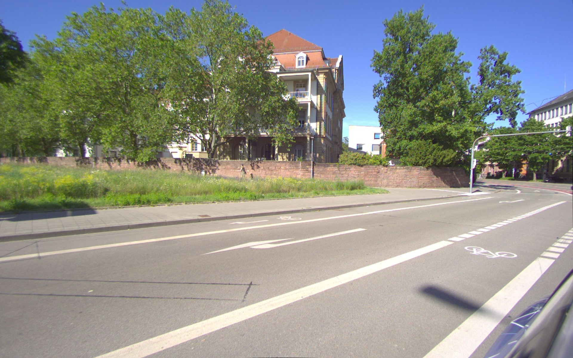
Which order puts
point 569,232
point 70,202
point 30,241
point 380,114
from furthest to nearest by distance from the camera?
point 380,114, point 70,202, point 569,232, point 30,241

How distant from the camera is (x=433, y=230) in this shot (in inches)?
325

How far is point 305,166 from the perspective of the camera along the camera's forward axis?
30.1 metres

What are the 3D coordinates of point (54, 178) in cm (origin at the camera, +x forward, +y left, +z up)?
(1234, 950, -13)

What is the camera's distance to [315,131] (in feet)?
139

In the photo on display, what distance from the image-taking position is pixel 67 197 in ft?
35.5

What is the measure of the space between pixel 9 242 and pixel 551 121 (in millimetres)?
97380

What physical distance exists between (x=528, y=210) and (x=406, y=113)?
93.8 feet

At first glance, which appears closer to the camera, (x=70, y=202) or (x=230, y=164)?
(x=70, y=202)

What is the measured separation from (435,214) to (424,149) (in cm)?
2238

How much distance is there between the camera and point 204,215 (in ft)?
31.8

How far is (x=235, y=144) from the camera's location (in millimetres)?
46007

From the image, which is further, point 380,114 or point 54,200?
point 380,114

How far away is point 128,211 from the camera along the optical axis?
9737 millimetres

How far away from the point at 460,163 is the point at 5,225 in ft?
137

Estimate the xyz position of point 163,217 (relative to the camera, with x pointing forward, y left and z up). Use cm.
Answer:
(909, 367, -122)

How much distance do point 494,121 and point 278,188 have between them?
1094 inches

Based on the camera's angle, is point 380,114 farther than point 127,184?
Yes

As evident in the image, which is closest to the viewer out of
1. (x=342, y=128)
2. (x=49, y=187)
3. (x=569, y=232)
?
(x=569, y=232)

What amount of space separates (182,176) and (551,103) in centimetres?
9834

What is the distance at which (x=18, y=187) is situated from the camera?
1013cm

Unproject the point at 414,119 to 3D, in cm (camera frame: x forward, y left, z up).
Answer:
(3379, -1499, 616)

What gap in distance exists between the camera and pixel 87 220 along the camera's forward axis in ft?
26.9
